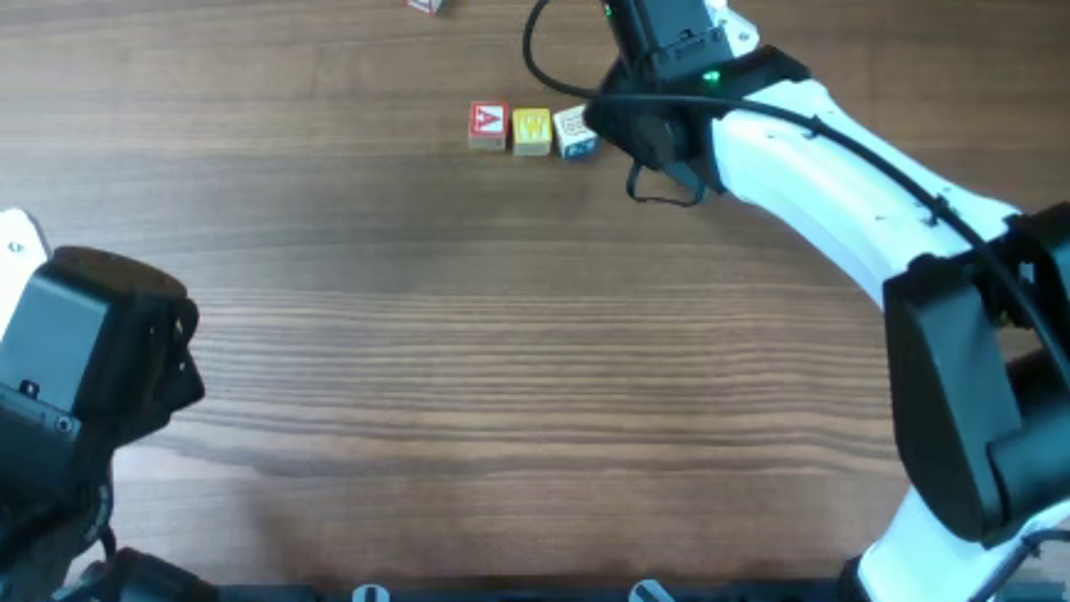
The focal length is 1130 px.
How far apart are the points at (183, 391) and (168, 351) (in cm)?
2.4
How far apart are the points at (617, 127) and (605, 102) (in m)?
0.020
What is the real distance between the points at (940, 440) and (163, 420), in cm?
37.0
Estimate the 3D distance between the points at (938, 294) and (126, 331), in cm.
32.8
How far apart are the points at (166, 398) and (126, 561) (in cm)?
17.5
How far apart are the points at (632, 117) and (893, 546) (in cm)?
33.0
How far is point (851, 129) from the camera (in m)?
0.573
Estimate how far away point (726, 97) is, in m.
0.628
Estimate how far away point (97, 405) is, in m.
0.457
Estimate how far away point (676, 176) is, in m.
0.826
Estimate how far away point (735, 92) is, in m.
0.629
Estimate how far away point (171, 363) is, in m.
0.594
